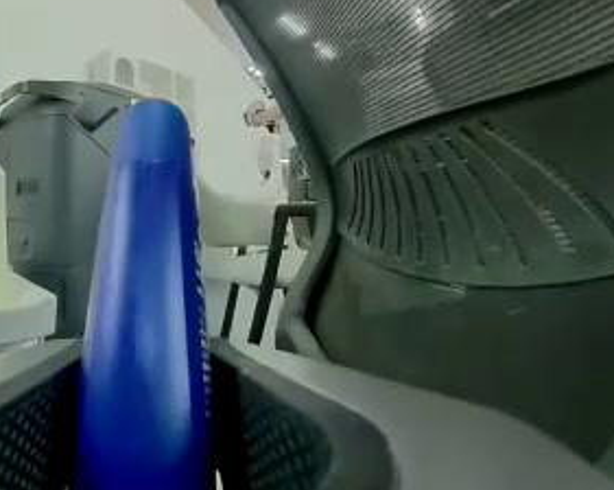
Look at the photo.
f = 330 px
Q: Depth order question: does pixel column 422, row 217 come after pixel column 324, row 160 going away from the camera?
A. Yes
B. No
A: B
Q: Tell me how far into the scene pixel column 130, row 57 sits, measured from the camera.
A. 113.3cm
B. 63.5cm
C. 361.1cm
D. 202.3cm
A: D
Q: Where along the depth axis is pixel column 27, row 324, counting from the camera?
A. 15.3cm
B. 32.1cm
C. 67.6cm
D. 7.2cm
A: B
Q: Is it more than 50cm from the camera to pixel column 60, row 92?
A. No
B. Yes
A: B
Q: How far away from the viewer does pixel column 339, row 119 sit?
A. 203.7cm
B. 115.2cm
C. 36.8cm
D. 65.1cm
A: C
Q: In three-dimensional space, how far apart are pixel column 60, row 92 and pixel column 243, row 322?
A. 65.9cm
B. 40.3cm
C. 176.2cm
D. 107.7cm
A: D
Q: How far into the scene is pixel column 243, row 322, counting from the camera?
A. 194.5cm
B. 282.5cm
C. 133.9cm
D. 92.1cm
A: C
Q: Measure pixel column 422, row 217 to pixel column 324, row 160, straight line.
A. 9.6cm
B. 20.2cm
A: B
